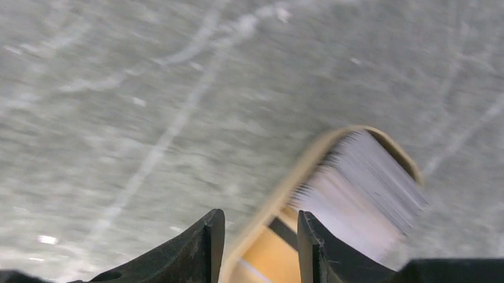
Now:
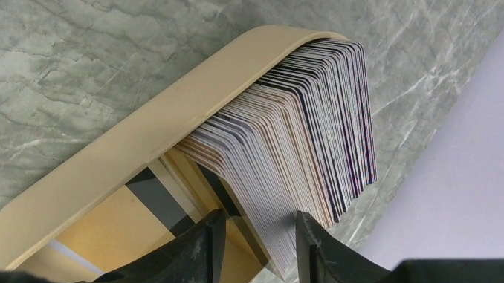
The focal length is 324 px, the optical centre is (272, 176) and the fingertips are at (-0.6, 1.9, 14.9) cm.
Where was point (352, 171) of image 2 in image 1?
[401, 199]
